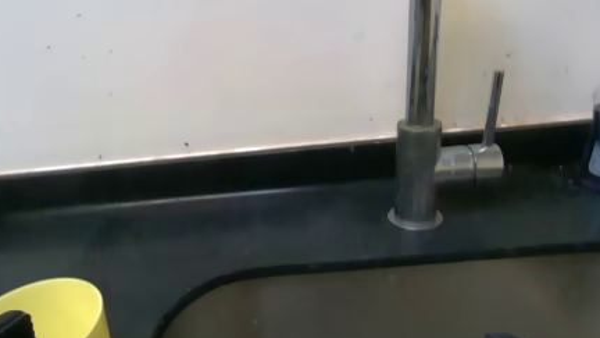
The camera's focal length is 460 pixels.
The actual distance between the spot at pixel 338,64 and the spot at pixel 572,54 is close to 23.8 centimetres.
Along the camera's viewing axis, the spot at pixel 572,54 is 49.3 centimetres out.
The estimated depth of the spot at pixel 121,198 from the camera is 49.4 centimetres.
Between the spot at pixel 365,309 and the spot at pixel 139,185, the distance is 27.4 centimetres.
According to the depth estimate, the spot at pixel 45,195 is 48.6 centimetres from the camera.
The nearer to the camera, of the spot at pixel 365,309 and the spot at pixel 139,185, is the spot at pixel 365,309.
